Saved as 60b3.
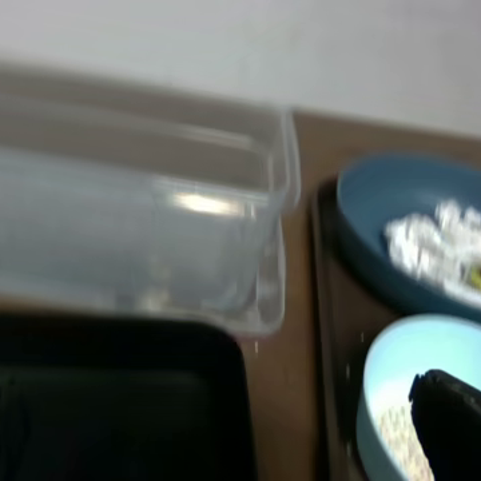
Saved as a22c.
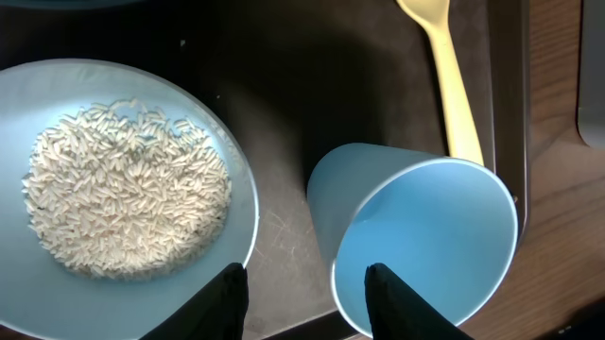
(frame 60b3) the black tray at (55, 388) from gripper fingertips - 7 inches
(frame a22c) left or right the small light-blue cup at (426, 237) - right
